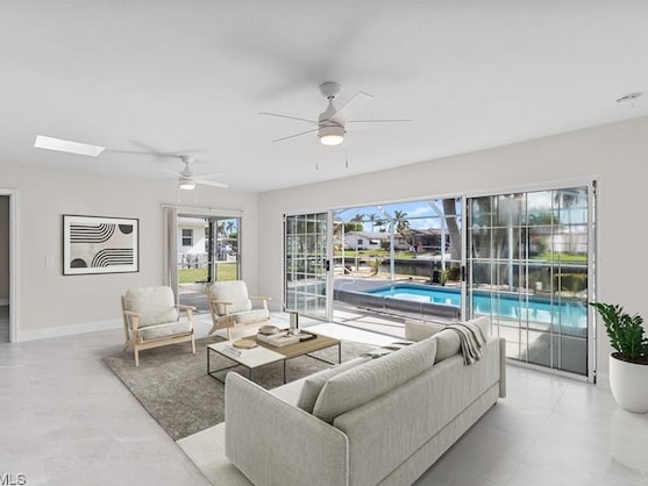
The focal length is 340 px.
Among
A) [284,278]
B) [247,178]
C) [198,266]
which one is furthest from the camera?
[198,266]

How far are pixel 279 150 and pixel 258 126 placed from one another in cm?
82

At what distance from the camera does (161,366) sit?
12.3 ft

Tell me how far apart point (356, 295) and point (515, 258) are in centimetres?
504

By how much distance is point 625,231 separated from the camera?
321cm

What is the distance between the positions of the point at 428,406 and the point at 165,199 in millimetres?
5581

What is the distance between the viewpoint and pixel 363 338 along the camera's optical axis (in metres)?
4.95

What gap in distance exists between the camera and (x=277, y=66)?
217 cm

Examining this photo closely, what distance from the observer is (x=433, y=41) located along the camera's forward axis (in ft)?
6.34

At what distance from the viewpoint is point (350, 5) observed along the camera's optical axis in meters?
1.63

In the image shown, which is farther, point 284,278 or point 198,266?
point 198,266

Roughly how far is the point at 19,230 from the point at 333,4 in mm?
5390

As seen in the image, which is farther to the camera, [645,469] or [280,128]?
[280,128]

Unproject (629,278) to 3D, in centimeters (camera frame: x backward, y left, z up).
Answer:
(-319, -281, -33)

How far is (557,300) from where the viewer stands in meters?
3.68

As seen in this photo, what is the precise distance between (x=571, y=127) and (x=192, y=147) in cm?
399

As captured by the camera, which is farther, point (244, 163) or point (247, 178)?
point (247, 178)

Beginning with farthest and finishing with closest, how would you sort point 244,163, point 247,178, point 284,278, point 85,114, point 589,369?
point 284,278 > point 247,178 > point 244,163 > point 589,369 > point 85,114

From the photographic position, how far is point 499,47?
78.5 inches

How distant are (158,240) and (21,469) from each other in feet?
14.1

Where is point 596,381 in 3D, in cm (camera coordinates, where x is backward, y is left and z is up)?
(-339, -267, -137)

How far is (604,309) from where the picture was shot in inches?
115

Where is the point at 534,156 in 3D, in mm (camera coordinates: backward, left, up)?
(-3747, -2285, 942)
